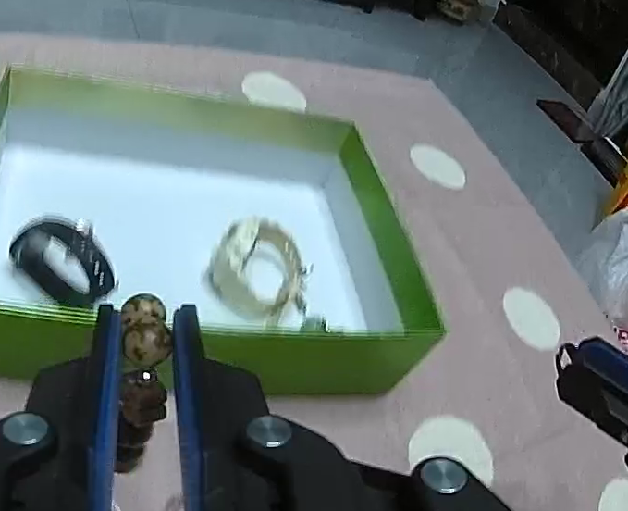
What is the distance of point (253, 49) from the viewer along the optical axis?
5.279 feet

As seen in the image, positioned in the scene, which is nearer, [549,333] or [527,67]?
[549,333]

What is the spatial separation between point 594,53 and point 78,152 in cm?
299.1

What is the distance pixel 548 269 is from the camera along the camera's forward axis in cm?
56.6

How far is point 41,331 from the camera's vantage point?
24.1 centimetres

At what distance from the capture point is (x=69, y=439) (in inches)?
3.00

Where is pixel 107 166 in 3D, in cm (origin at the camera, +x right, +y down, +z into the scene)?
(-15.7, -6.8, 41.0)

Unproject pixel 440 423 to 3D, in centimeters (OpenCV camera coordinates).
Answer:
(9.4, 11.7, 38.2)

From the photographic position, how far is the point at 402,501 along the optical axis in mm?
78

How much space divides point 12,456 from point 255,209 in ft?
1.254

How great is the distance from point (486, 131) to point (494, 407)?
1587 mm

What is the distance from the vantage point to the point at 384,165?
22.40 inches

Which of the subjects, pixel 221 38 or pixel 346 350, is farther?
pixel 221 38

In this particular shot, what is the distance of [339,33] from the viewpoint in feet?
6.362

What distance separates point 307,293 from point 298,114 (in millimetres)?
137

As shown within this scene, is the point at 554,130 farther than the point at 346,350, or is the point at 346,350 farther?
the point at 554,130

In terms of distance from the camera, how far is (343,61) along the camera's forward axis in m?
1.782

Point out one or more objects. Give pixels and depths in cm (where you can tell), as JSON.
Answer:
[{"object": "pale watch", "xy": [258, 269]}, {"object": "open green cardboard box", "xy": [298, 364], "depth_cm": 31.2}, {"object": "black watch", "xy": [63, 256], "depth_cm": 30.3}]
